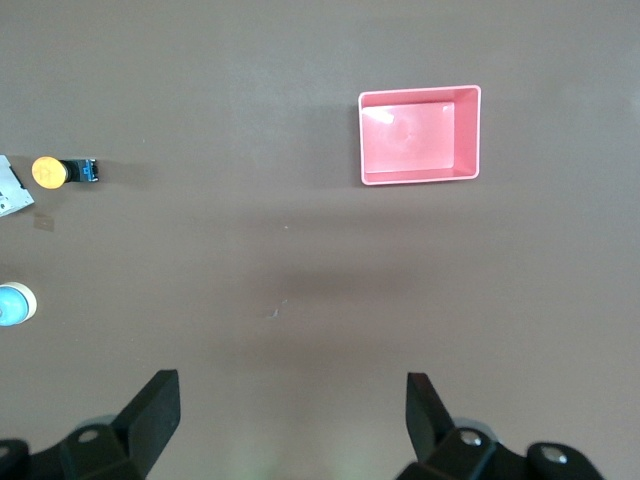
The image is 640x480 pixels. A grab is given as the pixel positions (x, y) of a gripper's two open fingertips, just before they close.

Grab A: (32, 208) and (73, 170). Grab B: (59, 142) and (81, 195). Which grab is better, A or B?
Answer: B

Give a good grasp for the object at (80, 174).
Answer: [[58, 148], [69, 194]]

